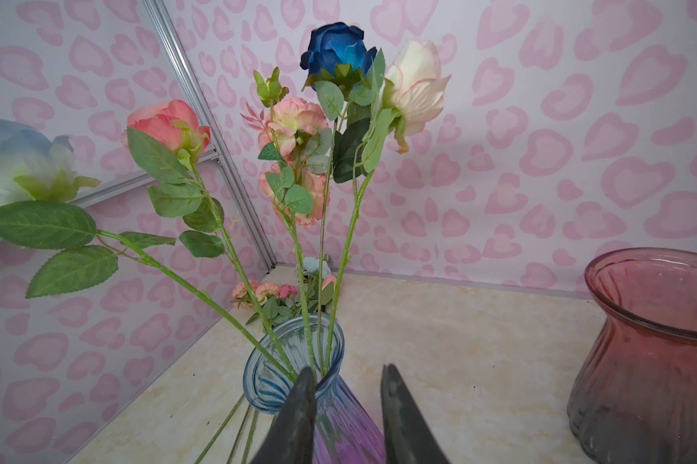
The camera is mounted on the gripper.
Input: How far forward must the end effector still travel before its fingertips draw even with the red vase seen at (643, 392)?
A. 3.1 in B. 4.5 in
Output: A
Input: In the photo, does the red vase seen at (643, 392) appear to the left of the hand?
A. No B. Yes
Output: A
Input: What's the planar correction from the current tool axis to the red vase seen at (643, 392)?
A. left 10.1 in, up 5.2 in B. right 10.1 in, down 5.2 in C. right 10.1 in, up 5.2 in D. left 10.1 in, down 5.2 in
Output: B
